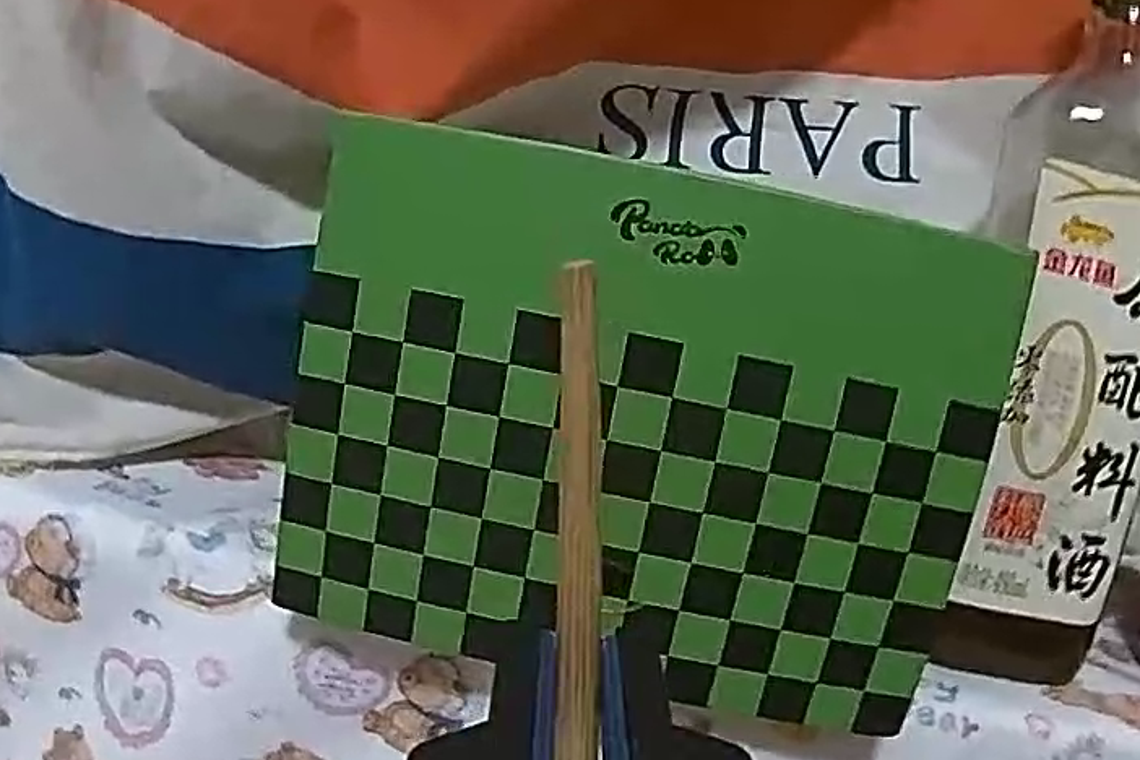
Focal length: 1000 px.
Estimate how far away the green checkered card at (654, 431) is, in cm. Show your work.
Actual size ≈ 17.3 cm
Opposite edges: (300, 353), (974, 502)
Size in pixels = √((974 − 300)² + (502 − 353)²) = 690 px
Distance = focal length × actual size ÷ size in pixels = 1000 × 17.3 ÷ 690 = 25.1 cm
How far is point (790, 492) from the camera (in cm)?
23.7
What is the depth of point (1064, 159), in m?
0.27
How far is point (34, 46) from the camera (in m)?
0.27
